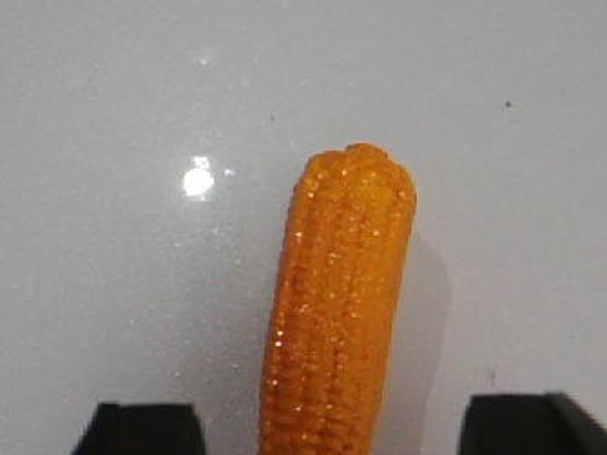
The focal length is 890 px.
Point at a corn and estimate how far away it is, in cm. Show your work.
Pixel: (352, 207)
Edges: (268, 329), (388, 350)
Apparent size = sqrt((388 - 268)**2 + (350 - 329)**2) = 122 px
True size ~ 4.1 cm
Distance = focal length * true size / apparent size = 890 * 4.1 / 122 = 29.9 cm
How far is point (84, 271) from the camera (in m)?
0.36
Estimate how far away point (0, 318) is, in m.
0.35
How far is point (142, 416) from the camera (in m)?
0.11
